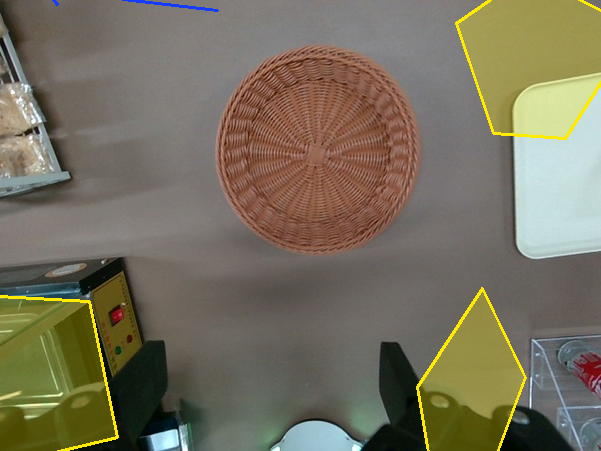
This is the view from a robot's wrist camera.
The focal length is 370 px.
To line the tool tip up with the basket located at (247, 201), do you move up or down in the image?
up
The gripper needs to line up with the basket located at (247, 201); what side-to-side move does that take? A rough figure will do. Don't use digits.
left: seventy-two millimetres
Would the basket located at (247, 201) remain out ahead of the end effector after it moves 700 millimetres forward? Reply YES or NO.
NO
